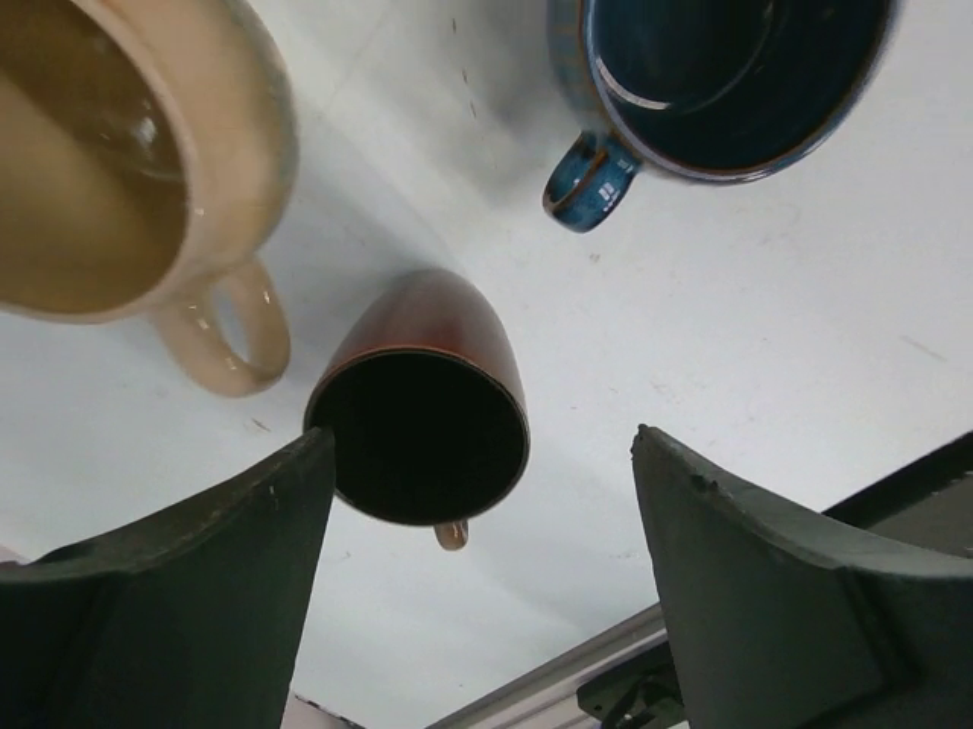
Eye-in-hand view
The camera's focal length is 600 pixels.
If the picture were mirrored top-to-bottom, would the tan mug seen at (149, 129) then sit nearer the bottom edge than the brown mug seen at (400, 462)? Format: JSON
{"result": "yes"}

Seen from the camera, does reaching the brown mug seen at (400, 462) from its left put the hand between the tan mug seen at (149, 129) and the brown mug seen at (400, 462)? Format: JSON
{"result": "yes"}

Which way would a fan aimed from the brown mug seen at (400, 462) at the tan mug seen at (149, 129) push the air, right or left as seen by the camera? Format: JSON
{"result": "left"}

